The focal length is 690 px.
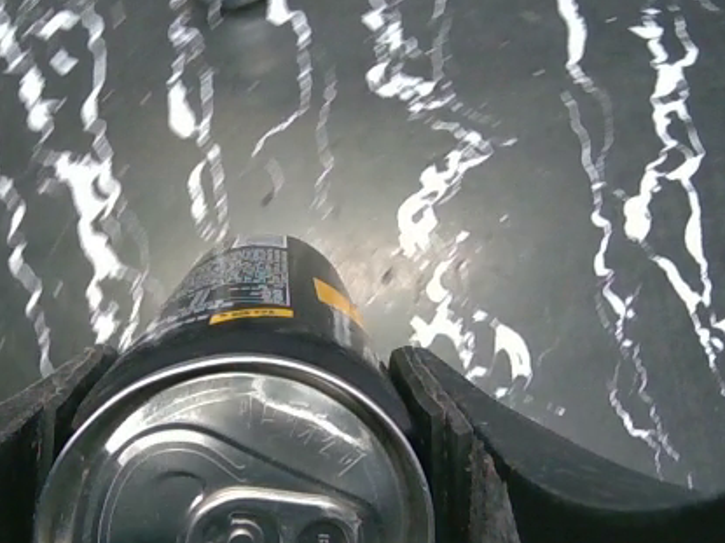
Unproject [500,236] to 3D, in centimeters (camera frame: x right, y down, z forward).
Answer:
(6.5, -1.7, 33.6)

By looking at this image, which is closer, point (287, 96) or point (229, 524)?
point (229, 524)

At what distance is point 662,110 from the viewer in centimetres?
35.2

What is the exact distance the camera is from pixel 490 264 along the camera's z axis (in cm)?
33.3

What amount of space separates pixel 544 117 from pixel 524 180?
0.033 meters

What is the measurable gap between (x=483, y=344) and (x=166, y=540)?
24.9 cm

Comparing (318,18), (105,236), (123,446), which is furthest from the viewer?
(318,18)

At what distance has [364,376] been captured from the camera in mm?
103

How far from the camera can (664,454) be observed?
330 mm

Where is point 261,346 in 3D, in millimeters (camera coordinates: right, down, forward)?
(-15, 11, 100)

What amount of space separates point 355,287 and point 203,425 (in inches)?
9.17

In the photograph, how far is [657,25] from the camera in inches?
14.07

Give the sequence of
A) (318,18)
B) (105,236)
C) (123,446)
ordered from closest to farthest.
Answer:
(123,446) < (105,236) < (318,18)

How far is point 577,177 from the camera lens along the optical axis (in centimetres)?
34.3

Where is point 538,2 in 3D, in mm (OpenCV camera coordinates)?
(87, -134, 353)

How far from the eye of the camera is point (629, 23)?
356mm

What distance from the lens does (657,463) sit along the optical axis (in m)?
0.329

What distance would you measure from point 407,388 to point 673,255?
0.262 meters

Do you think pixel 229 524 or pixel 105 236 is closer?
pixel 229 524

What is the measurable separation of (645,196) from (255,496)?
300 mm

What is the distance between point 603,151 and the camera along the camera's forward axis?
0.346 m

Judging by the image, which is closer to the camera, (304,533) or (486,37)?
(304,533)

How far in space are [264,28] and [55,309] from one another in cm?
17.0
